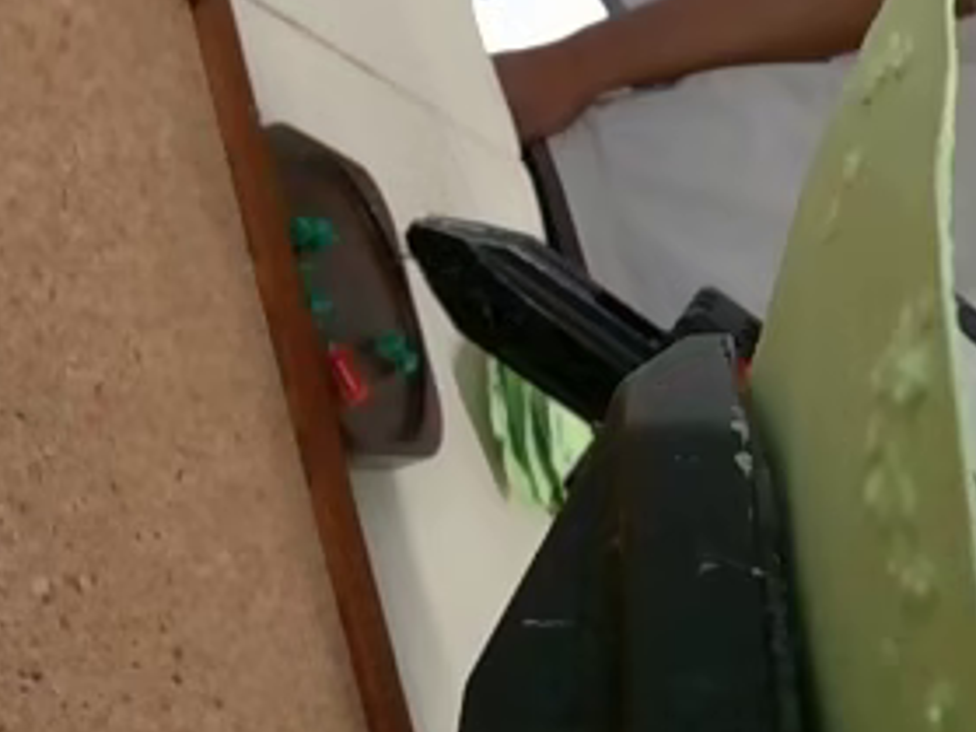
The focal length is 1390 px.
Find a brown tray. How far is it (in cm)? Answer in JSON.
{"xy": [390, 429], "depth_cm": 36.3}
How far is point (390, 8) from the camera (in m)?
0.530
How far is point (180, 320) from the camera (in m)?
0.271
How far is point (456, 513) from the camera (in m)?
0.419
